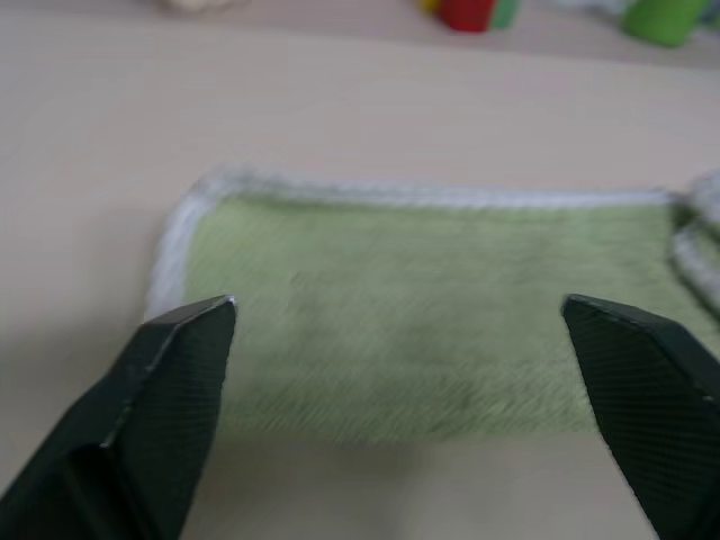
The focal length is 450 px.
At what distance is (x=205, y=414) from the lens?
0.079m

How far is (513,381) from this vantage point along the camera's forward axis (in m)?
0.129

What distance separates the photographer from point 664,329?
0.236 feet

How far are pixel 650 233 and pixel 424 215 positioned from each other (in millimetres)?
107

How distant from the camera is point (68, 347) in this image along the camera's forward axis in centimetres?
12.6

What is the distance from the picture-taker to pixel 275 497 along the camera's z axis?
100 mm

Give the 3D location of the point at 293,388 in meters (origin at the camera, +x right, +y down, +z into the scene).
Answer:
(-0.018, 0.033, 0.123)

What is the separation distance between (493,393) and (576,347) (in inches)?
1.45

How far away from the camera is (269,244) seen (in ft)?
0.534

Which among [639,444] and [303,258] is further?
[303,258]

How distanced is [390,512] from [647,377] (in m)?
0.066

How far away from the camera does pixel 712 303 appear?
170mm

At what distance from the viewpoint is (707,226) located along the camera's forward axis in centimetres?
19.6

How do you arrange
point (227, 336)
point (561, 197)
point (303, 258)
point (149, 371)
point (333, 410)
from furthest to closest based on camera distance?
1. point (561, 197)
2. point (303, 258)
3. point (333, 410)
4. point (227, 336)
5. point (149, 371)

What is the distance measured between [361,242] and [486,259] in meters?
0.049

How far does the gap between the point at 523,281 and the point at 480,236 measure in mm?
27

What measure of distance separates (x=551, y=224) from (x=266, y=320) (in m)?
0.131

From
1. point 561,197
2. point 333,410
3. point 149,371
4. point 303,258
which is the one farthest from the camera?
point 561,197

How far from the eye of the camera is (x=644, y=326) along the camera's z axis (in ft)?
0.239

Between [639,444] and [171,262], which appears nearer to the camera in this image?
[639,444]

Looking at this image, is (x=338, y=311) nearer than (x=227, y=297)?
No

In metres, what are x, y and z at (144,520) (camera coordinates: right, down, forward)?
(-0.029, 0.035, 0.061)

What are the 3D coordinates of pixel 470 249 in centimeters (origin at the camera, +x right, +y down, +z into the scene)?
(4.5, -0.9, 17.5)
